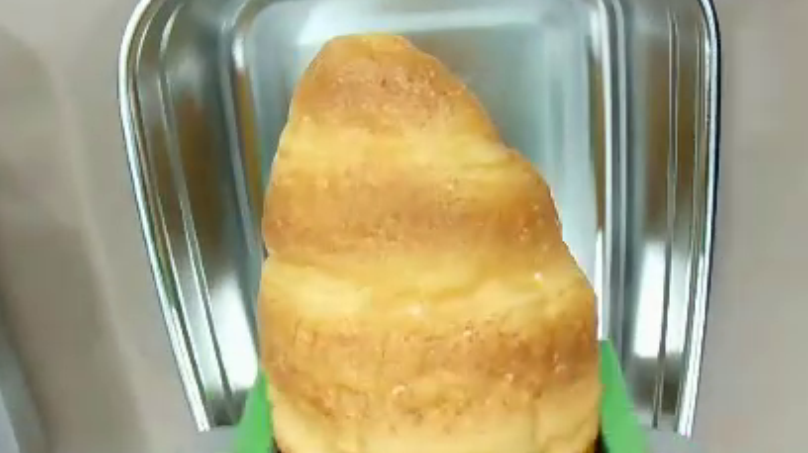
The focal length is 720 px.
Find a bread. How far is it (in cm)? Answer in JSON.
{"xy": [428, 349], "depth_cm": 9.6}
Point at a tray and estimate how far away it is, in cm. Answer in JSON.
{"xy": [575, 22], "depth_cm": 19.0}
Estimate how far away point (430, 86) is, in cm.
10.9
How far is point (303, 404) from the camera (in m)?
0.101
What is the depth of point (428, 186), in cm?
10.1
